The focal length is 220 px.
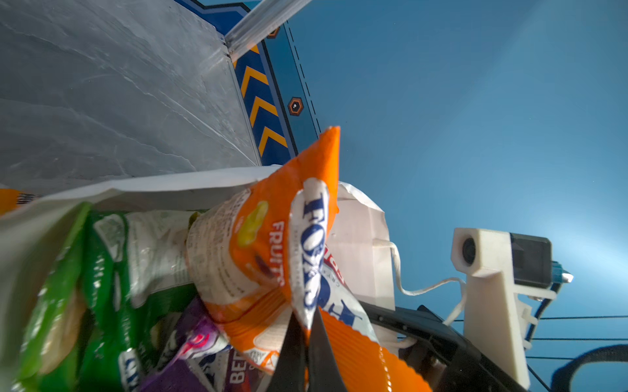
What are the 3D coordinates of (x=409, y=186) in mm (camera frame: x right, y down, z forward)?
(224, -11, 476)

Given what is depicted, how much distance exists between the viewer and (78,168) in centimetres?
25.3

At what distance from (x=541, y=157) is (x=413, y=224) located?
234 mm

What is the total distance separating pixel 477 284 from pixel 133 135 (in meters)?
0.426

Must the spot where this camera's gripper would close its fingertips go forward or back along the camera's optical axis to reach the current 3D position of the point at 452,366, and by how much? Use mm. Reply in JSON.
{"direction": "forward", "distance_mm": 42}

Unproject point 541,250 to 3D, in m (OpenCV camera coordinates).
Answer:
(0.154, 0.035, 0.144)

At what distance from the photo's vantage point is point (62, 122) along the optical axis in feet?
0.827

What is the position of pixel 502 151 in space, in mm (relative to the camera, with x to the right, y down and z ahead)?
(357, -70, 399)

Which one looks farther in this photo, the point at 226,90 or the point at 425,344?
the point at 226,90

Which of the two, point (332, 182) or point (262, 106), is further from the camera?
point (262, 106)

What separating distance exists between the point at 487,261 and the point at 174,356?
0.212 meters

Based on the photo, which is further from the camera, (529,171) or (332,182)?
(529,171)

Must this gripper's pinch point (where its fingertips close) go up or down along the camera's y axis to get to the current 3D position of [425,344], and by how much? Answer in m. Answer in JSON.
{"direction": "down", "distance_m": 0.043}

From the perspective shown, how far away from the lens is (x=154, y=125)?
1.129 feet

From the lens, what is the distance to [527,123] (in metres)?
0.378

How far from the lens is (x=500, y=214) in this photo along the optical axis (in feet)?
1.354

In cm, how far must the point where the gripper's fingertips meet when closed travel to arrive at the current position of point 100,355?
13.7

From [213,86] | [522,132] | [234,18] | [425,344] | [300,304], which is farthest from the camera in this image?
[234,18]

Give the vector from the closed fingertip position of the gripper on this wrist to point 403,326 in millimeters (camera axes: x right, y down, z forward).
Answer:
(68, 35, 57)

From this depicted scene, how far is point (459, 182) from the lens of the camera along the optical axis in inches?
17.10

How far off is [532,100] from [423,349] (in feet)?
1.477

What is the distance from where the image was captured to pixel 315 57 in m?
0.530

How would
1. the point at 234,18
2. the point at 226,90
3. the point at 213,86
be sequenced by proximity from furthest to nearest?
the point at 234,18
the point at 226,90
the point at 213,86

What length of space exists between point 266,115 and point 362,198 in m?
0.507

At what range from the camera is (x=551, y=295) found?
0.461 ft

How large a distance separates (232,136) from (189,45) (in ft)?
0.603
